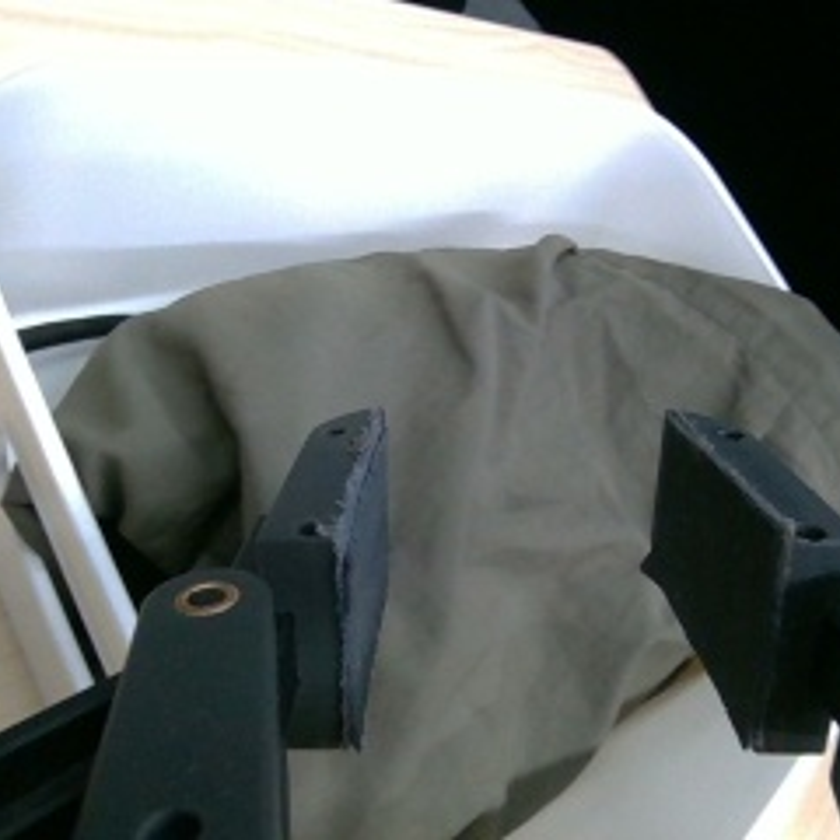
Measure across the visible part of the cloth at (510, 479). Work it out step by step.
Real size ≈ 15.4 cm
Edges: (370, 256), (643, 691)
Size in pixels = sqrt((643 - 370)^2 + (691 - 256)^2) = 514 px
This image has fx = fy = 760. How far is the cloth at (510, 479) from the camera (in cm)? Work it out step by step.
Distance from the camera = focal length * real size / size in pixels = 760 * 15.4 / 514 = 22.8 cm
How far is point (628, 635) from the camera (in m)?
0.21
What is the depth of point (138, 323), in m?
0.16
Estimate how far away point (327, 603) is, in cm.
7.5
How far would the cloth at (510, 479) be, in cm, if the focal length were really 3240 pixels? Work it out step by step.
Distance from the camera = focal length * real size / size in pixels = 3240 * 15.4 / 514 = 97.1 cm
